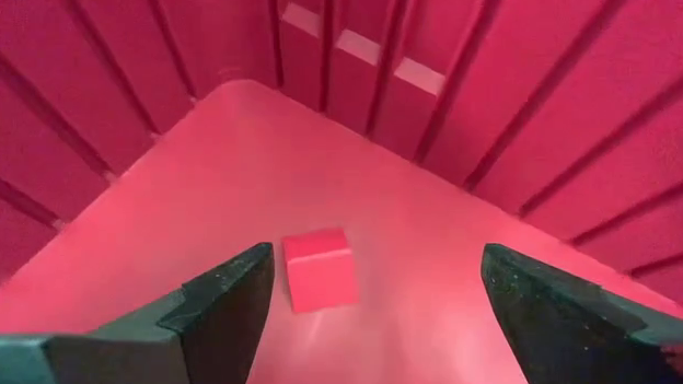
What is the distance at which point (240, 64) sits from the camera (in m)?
0.221

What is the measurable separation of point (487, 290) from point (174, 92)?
188 millimetres

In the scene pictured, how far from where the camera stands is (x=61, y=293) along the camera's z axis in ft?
0.540

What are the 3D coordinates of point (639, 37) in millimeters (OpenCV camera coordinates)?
(91, -47, 106)

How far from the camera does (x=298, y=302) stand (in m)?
0.166

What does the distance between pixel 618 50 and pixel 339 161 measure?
0.448 ft

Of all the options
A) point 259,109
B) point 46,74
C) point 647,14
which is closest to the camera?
point 647,14

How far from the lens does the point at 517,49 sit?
0.129 m

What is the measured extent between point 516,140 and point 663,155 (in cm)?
5.2

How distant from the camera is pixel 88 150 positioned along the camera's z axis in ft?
0.555

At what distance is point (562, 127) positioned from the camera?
0.142 meters

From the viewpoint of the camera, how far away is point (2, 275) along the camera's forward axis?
162 millimetres

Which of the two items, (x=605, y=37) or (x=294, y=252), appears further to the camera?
(x=294, y=252)

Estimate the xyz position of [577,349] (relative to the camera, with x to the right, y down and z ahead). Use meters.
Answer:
(0.046, 0.031, 0.067)

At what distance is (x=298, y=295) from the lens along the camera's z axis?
0.165 meters

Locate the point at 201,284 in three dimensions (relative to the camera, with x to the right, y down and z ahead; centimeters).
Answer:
(-3.0, 2.0, 7.6)

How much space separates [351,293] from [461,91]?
10.6 cm

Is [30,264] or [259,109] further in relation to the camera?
[259,109]

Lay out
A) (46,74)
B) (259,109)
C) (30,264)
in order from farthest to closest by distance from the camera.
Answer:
(259,109)
(30,264)
(46,74)

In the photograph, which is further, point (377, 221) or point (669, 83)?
point (377, 221)

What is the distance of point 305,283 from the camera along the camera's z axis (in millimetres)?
164

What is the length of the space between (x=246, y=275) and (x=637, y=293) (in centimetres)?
20.7
